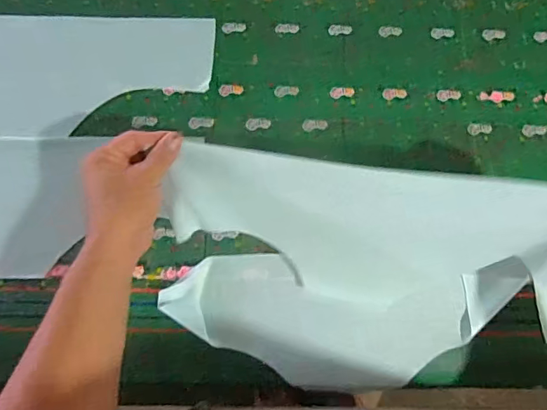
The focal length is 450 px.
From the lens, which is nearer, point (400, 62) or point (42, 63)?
point (400, 62)

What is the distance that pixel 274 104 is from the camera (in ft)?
2.04

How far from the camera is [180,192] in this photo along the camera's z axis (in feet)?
1.60

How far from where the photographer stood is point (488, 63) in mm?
645

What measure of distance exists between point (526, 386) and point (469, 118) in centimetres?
35.0

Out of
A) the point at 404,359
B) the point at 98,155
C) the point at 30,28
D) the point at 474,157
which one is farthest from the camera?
the point at 30,28

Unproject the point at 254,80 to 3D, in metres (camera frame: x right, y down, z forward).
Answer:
(-0.026, -0.175, 0.636)

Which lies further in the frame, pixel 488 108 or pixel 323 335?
pixel 488 108

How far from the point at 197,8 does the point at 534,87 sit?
496 millimetres

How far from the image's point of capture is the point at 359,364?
53.1 centimetres

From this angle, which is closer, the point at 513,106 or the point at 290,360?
the point at 290,360

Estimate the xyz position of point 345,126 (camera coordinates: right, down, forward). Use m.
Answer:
(0.098, -0.106, 0.611)

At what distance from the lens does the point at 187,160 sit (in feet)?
1.57

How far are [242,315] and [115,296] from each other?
16.6 centimetres

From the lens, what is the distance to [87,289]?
1.310ft

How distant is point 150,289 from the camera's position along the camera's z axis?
0.56 m

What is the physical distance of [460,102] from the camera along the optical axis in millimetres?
628

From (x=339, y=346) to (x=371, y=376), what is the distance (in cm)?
5.1

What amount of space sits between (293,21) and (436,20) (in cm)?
21.2

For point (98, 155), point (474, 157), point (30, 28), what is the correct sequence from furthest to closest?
point (30, 28)
point (474, 157)
point (98, 155)

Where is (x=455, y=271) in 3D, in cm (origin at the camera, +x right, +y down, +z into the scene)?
(20.9, 7.6, 51.4)

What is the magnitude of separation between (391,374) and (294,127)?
0.34 meters

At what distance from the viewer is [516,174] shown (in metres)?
0.60
